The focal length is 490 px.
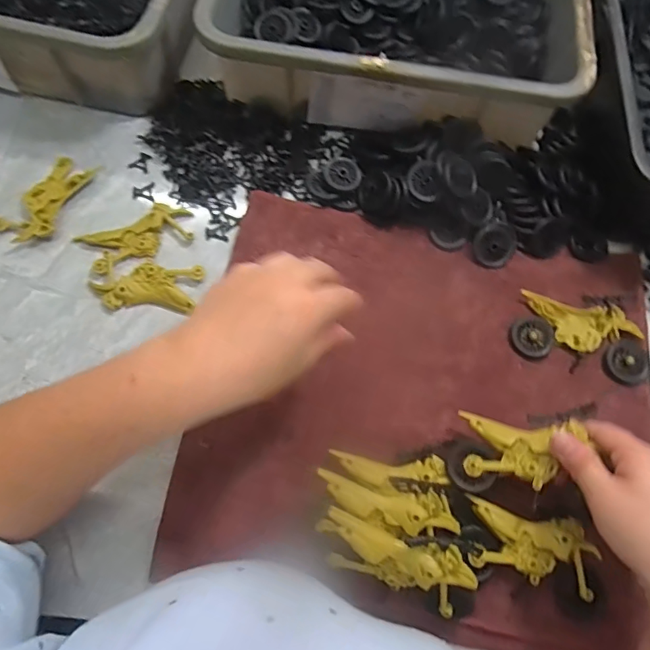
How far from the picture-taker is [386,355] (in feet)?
1.373

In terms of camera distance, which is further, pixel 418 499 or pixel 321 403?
pixel 321 403

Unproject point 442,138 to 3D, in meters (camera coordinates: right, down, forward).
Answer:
(0.110, -0.175, 0.454)

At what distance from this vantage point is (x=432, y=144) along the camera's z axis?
0.460 meters

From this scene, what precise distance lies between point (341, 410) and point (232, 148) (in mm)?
292

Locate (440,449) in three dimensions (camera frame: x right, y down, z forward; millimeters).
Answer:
(91, 98, 382)

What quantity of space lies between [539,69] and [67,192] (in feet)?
1.627

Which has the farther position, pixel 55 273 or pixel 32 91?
pixel 32 91

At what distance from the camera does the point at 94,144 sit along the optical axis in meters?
0.493

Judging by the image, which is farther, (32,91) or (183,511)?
(32,91)

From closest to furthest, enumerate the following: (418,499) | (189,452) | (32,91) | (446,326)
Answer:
1. (418,499)
2. (189,452)
3. (446,326)
4. (32,91)

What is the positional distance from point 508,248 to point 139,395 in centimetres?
35.4

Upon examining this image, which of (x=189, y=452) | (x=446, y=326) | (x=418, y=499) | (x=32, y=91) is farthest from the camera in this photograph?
(x=32, y=91)

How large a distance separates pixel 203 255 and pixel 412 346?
211 millimetres

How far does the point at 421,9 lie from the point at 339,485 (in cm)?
51.8

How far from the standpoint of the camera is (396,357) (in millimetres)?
418

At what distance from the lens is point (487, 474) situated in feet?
1.194

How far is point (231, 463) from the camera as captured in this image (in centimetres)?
39.1

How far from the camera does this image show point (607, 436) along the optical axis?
0.345 metres

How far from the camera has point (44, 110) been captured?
50.8cm

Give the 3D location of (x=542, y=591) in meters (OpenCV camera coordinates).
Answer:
(0.167, 0.204, 0.372)

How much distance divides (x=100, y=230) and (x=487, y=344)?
374 mm

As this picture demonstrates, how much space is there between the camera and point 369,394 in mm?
405
